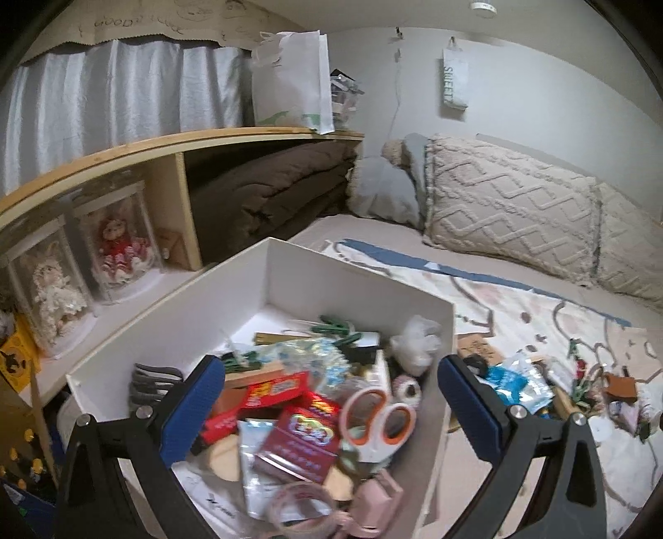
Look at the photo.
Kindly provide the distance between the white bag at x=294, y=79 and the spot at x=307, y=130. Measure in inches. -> 7.6 in.
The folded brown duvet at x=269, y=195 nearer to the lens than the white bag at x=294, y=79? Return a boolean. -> True
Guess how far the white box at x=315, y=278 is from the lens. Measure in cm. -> 34.0 cm.
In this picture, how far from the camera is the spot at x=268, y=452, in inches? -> 5.9 in.
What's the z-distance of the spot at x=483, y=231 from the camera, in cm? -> 65.3 cm.
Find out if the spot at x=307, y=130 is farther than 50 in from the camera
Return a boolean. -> False
